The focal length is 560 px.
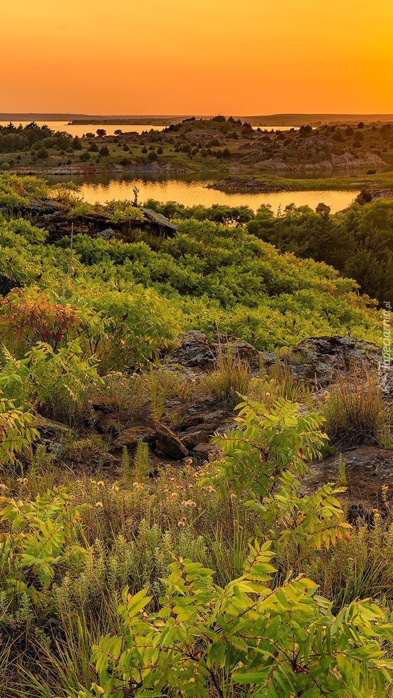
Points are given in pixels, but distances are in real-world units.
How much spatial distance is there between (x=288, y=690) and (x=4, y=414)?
7.92 feet

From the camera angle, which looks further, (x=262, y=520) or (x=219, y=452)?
(x=219, y=452)

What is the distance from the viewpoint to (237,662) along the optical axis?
153 centimetres

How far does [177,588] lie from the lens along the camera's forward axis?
4.84ft

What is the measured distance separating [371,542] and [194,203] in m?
26.1

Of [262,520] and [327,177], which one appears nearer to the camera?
[262,520]

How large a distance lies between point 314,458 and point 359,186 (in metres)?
41.3

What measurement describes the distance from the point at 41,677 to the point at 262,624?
1158 millimetres

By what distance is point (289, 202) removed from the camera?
107ft

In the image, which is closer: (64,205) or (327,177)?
(64,205)

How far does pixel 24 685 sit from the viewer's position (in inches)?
81.1

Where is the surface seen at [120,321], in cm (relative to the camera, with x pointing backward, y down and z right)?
(-641, -31, -86)

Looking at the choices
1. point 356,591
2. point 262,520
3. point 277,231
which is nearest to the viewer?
point 356,591

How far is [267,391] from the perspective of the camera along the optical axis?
5.09 meters

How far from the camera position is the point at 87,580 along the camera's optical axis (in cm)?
249

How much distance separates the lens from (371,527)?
3146 millimetres

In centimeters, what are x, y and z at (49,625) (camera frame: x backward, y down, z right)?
(-242, 119, -63)

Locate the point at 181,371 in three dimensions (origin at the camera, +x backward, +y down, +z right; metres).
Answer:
(-6.79, 0.28, -0.18)

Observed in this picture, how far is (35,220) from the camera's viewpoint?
1396cm

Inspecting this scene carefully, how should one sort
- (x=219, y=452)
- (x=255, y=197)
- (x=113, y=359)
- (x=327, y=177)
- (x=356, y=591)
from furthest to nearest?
(x=327, y=177)
(x=255, y=197)
(x=113, y=359)
(x=219, y=452)
(x=356, y=591)

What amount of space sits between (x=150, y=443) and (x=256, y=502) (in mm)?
2329

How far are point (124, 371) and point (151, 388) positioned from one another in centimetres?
118

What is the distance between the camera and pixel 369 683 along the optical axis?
53.2 inches
